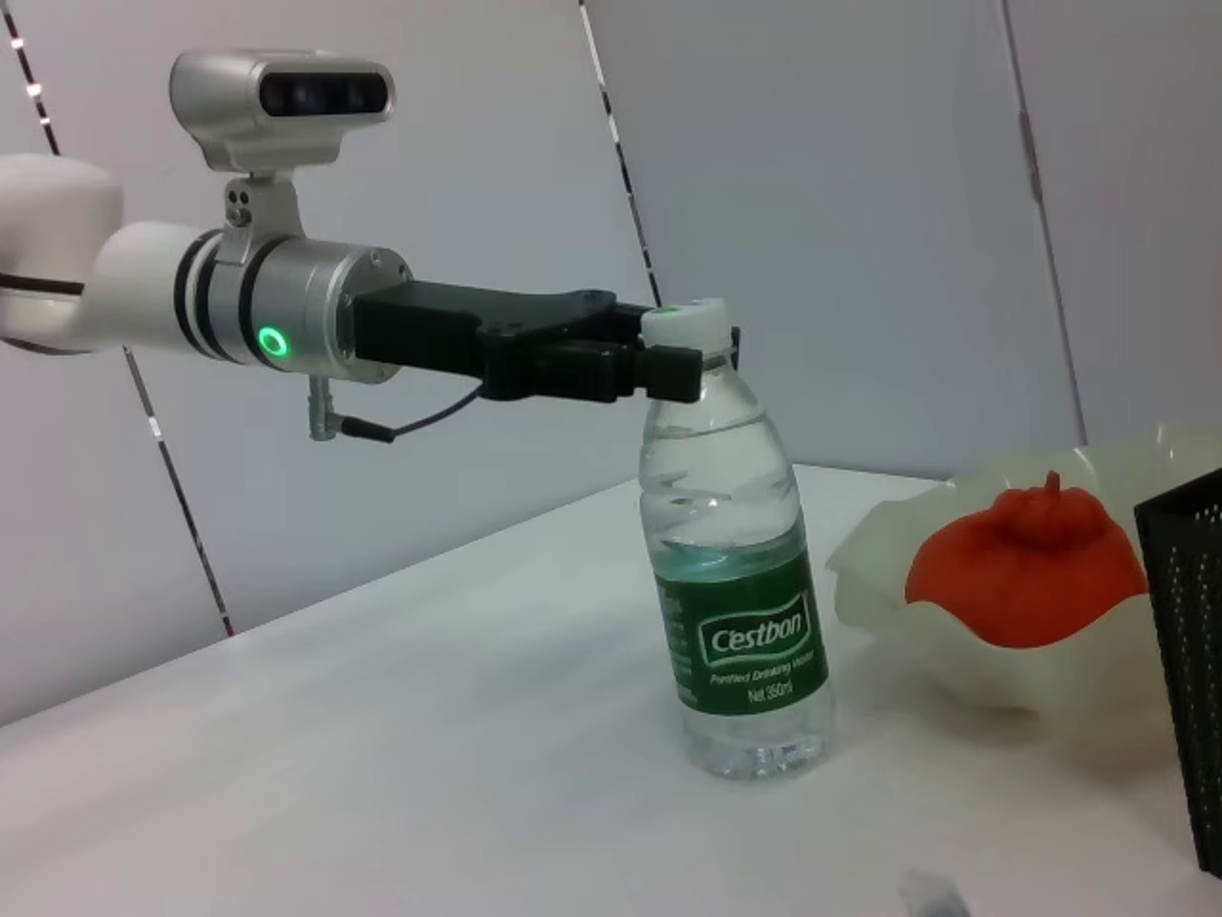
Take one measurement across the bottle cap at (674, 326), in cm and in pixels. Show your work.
Physical size ≈ 3.2 cm
Edge pixels: (642, 326), (730, 326)
Apparent size = 730 − 642 = 88 px
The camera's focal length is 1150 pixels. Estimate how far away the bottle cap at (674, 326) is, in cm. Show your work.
Depth = focal length × physical size / apparent size = 1150 × 3.2 / 88 = 41.8 cm
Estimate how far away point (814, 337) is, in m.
0.819
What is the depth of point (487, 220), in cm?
90.7
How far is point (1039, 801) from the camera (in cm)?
38.1
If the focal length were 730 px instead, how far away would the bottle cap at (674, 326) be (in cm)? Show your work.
Depth = focal length × physical size / apparent size = 730 × 3.2 / 88 = 26.5 cm
